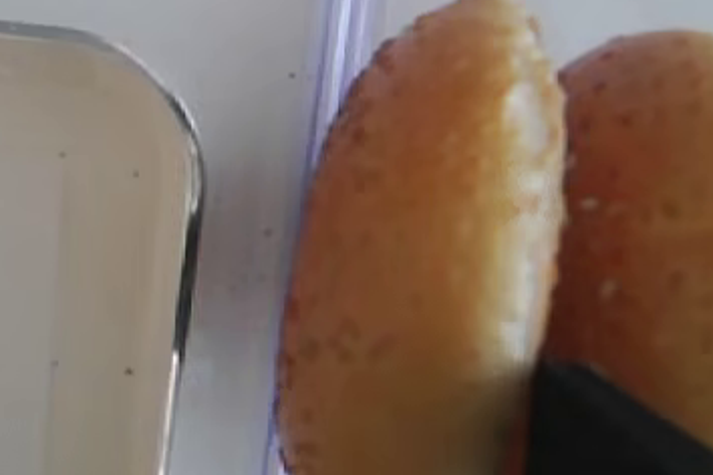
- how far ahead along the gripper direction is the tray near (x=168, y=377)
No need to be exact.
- Around 8 cm forward.
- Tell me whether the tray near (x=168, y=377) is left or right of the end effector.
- Left, as far as I can tell.
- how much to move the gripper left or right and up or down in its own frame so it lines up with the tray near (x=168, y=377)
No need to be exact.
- It's 2 cm left and 4 cm down in the gripper's frame.
